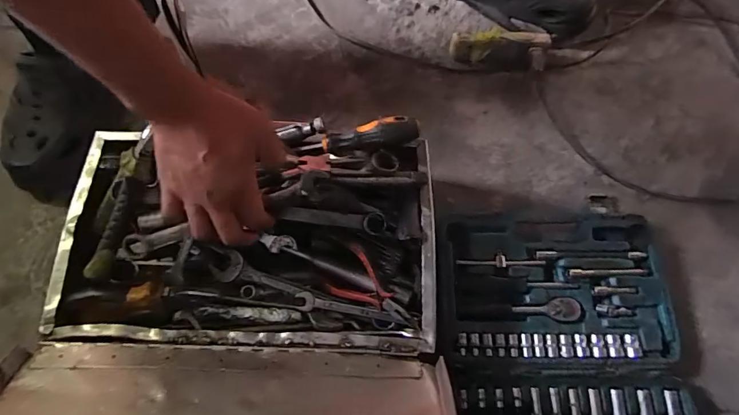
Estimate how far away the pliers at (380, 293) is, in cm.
44.3
